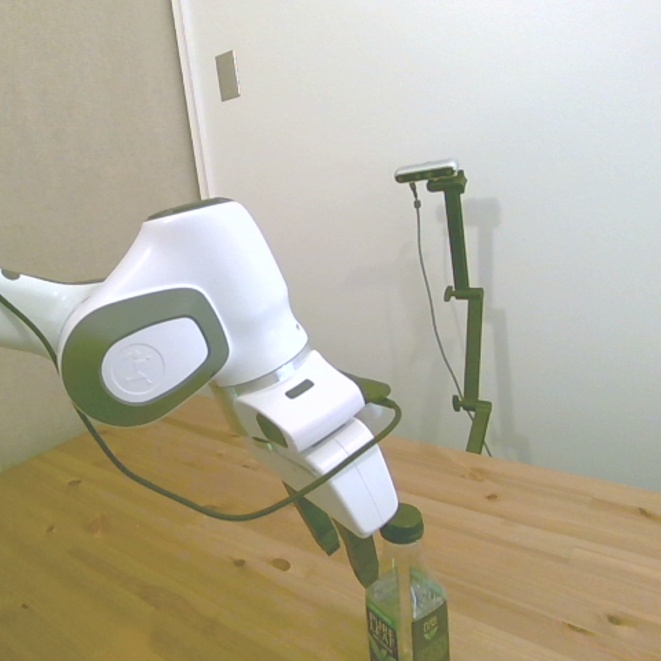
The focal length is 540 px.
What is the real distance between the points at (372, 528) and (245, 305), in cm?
17.5
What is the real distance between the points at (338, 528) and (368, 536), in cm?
2.7
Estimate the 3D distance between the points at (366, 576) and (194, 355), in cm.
25.1
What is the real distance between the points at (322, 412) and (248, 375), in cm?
6.2
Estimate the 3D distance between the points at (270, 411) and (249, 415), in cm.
2.3
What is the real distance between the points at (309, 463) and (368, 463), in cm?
4.0
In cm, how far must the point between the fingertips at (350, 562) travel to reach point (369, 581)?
3.7
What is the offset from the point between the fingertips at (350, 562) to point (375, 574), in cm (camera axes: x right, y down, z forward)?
1.5, -0.4, -3.4
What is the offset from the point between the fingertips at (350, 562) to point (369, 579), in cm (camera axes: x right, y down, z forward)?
1.0, -0.2, -3.6
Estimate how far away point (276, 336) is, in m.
0.387
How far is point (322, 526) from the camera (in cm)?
50.4
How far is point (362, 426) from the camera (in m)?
0.370
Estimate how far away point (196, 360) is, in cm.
35.1
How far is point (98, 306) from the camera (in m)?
0.346
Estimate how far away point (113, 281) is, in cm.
36.1
